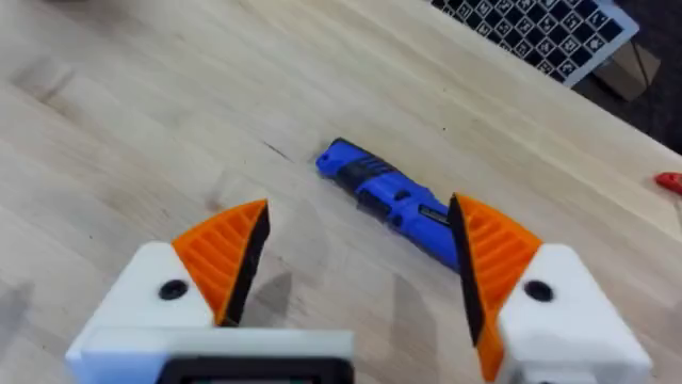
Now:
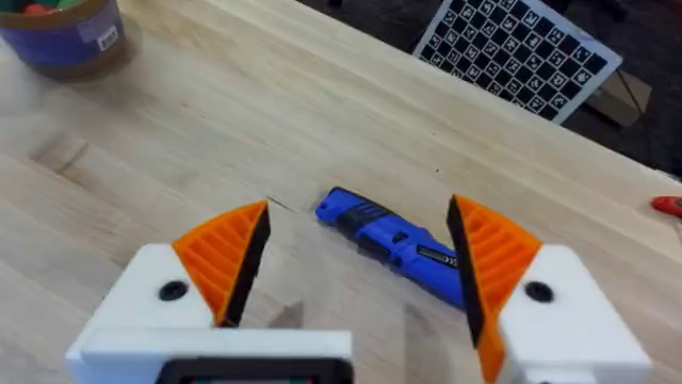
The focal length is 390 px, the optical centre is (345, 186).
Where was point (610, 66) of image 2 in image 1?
[625, 34]
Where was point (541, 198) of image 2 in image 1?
[547, 166]
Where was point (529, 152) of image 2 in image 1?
[539, 117]
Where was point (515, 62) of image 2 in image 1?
[527, 22]
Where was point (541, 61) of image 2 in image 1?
[555, 23]
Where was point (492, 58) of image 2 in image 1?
[505, 15]
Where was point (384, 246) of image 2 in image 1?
[384, 204]
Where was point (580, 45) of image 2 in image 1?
[597, 9]
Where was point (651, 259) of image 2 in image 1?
[648, 235]
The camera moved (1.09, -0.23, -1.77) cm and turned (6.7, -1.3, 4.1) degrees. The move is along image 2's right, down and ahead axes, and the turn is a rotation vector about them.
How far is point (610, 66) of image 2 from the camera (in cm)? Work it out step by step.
Match in image 1: (625, 34)
Lens distortion: small
Without the rotation = (625, 34) rotated by (-6.7, 1.3, -4.1) degrees = (617, 63)
Parallax in x = 617 - 610 = 7 px, too small to triangulate
Depth: about 122.2 cm
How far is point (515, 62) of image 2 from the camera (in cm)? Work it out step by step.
Match in image 1: (527, 22)
Lens distortion: small
Without the rotation = (527, 22) rotated by (-6.7, 1.3, -4.1) degrees = (520, 60)
Parallax in x = 520 - 515 = 5 px, too small to triangulate
Depth: about 141.2 cm
